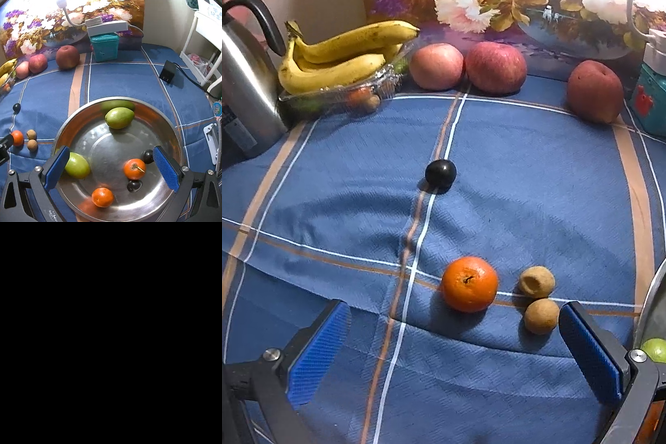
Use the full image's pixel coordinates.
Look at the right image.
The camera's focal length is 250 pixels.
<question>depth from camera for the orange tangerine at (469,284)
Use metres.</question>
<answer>Approx. 0.160 metres.</answer>
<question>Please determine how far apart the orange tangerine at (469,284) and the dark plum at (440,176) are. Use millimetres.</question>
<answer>Approx. 104 millimetres.</answer>
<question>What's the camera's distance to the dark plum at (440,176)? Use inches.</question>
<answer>Approx. 8.7 inches.</answer>
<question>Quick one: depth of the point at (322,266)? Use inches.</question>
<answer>Approx. 8.2 inches.</answer>
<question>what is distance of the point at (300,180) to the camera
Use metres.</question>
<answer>Approx. 0.262 metres.</answer>
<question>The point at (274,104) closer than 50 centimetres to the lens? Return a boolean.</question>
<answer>True</answer>
